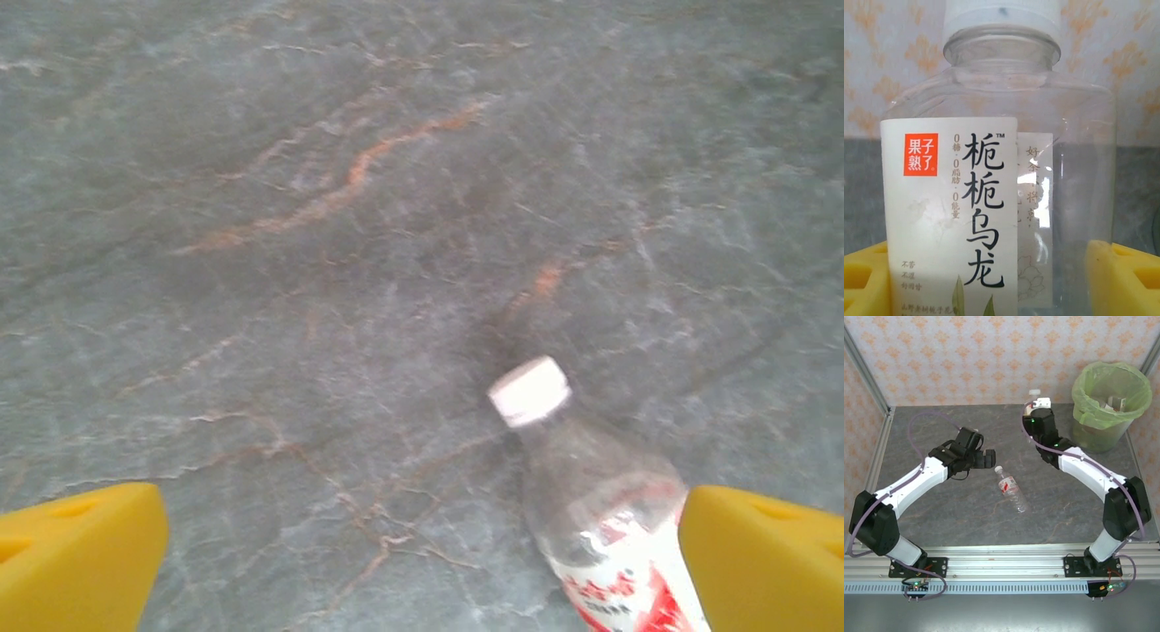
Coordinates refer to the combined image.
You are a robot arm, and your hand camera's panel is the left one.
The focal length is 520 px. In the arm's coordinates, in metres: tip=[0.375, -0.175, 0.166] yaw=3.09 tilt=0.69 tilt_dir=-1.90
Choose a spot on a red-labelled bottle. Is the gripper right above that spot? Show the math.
Red-labelled bottle: at (600, 528)
Going straight down, the gripper lands at: (355, 460)
Error right in the picture ≈ 0.089 m
Error up in the picture ≈ -0.024 m
Picture right, in the arm's axes = (cos(yaw), sin(yaw)) = (cos(3.09), sin(3.09)) = (-0.999, 0.052)
Picture up, in the arm's axes = (-sin(yaw), cos(yaw)) = (-0.052, -0.999)
Move = error right × picture right + error up × picture up = 0.089 × (-0.999, 0.052) + (-0.024) × (-0.052, -0.999) = (-0.088, 0.029) m
Goal = tip + move = (0.375, -0.175) + (-0.088, 0.029) = (0.287, -0.146) m
Distance to move = √((-0.088)² + 0.029²) = 0.093 m
Lined up (within 0.02 m)? 0.093 ≥ 0.02, so no
